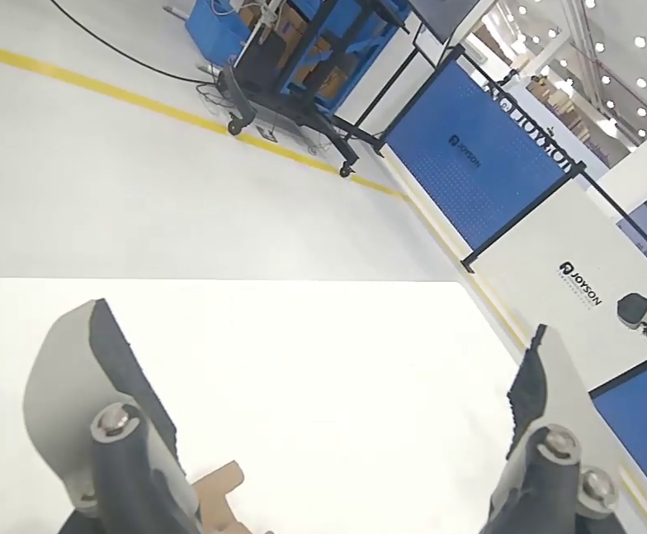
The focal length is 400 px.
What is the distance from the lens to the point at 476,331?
872 millimetres

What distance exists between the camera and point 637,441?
2599 millimetres

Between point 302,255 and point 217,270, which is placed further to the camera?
point 302,255

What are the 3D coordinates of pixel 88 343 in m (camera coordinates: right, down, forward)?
(-0.055, 0.018, 0.092)

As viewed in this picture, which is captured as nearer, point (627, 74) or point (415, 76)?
point (415, 76)

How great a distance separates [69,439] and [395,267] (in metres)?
2.419

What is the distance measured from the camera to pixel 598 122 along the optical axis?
19.907ft

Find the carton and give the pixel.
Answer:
(220,485)

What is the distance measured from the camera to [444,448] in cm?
50.7

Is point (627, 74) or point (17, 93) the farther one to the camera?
point (627, 74)

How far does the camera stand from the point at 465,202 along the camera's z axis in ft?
11.565

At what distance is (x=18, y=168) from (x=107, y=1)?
179.0 cm

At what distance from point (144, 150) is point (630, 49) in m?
7.276

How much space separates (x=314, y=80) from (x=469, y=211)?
1708 mm

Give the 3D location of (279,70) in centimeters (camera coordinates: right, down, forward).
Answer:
(-26.3, -117.1, 249.1)

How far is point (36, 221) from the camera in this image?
3.560 ft

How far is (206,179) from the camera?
175.8 centimetres

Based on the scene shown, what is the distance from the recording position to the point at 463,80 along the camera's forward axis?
3.554 metres
